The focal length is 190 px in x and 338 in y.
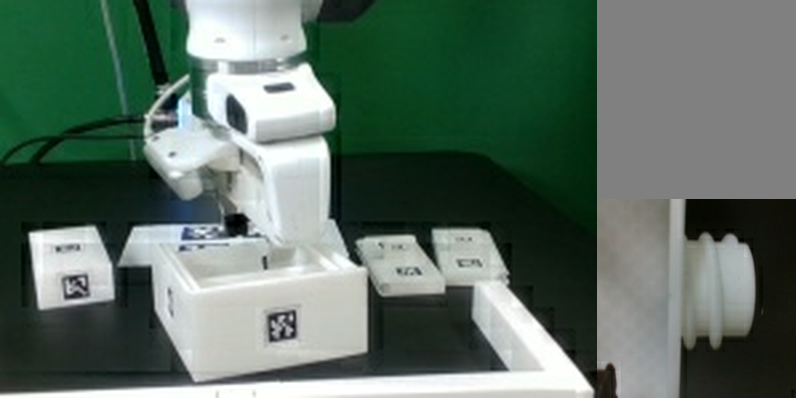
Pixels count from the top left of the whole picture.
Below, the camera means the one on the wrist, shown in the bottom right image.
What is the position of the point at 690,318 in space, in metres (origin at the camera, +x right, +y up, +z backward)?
(-0.002, -0.004, -0.066)

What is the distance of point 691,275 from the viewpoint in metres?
0.065

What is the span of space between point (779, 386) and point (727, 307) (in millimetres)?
81

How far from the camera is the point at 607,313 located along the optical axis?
9.9cm

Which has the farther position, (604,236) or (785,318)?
(785,318)

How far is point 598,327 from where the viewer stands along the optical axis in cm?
10.0

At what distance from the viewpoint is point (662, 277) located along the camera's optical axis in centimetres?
9.8

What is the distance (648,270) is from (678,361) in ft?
0.148

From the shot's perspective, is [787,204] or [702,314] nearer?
[702,314]

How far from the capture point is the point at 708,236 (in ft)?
0.228

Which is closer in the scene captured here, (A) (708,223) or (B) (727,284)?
(B) (727,284)

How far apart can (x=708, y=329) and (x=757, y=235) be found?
0.049 metres

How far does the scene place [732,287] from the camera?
66mm

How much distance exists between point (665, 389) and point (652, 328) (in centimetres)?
2.4

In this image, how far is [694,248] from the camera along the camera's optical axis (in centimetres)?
6.8

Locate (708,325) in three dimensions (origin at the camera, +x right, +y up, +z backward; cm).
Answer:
(0.5, -0.5, -6.8)

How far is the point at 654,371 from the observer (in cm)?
11.0
